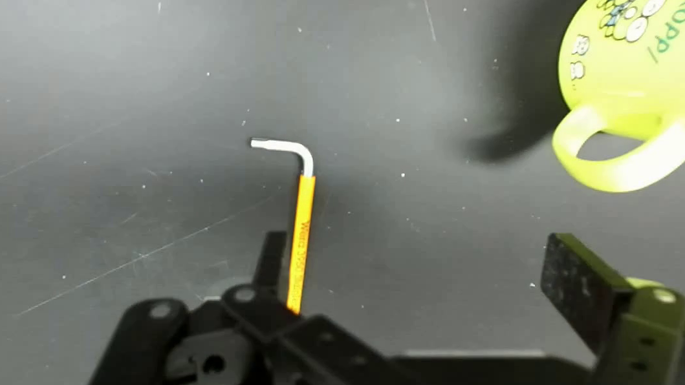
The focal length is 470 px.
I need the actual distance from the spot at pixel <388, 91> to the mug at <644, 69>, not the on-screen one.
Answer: That's roughly 11.5 cm.
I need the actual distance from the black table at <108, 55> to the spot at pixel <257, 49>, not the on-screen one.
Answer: That's roughly 7.1 cm.
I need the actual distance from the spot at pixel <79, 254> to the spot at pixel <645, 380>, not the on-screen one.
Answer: That's roughly 25.4 cm.
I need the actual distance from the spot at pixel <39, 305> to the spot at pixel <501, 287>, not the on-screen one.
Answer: That's roughly 26.8 cm.
